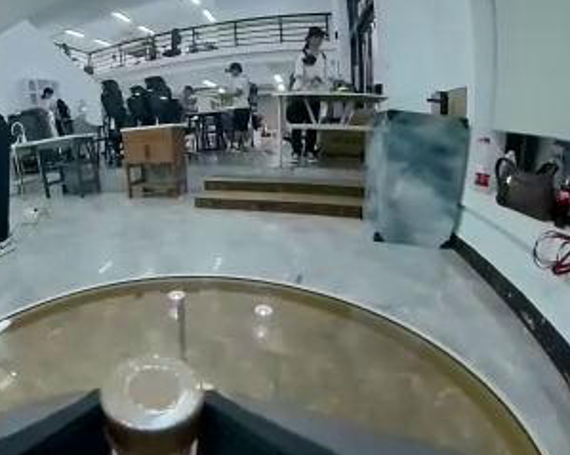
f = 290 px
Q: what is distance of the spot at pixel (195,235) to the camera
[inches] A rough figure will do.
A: Its depth is about 72 in.
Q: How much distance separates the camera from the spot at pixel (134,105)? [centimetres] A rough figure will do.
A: The depth is 337 cm.
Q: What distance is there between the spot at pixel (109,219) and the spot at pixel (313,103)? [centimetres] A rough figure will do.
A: It comes to 252 cm.
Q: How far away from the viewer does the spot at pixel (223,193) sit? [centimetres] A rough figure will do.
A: The camera is 264 cm from the spot at pixel (223,193).
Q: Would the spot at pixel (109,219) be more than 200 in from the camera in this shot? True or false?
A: false
